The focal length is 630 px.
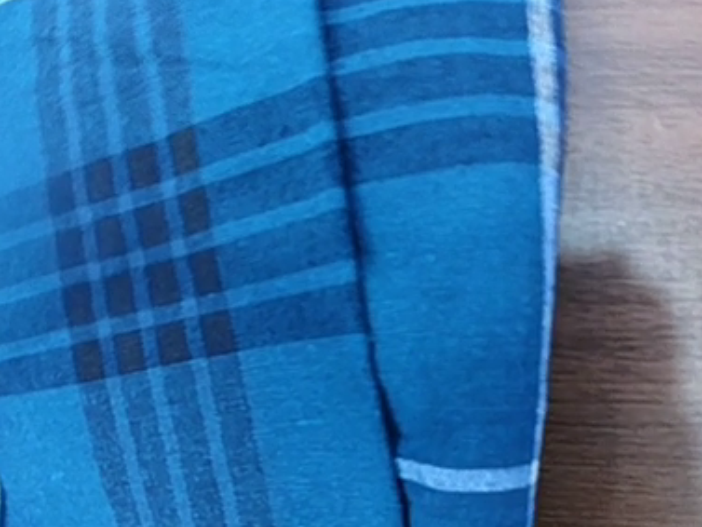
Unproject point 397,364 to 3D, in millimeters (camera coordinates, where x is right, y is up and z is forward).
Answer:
(7, -14, 89)

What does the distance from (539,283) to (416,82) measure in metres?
0.04

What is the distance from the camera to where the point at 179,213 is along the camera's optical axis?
0.10m

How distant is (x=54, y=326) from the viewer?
0.363 ft

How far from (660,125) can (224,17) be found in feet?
0.24

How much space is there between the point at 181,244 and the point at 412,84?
45mm

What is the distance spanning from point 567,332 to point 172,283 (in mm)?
64

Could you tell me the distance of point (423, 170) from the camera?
8.9 cm

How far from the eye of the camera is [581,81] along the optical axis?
99mm

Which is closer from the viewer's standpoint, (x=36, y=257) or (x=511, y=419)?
(x=511, y=419)

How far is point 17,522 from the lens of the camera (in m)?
0.11

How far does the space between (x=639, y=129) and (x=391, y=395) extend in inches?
2.30

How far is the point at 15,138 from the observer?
0.11m

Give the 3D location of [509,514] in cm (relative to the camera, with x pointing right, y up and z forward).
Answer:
(2.2, -3.6, 8.3)

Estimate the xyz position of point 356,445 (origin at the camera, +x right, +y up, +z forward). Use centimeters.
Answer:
(0.1, -2.7, 9.1)

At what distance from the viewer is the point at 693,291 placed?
8.8 centimetres

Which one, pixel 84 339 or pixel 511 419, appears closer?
pixel 511 419

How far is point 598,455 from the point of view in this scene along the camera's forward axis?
0.290 ft

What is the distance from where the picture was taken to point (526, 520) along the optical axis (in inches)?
3.25
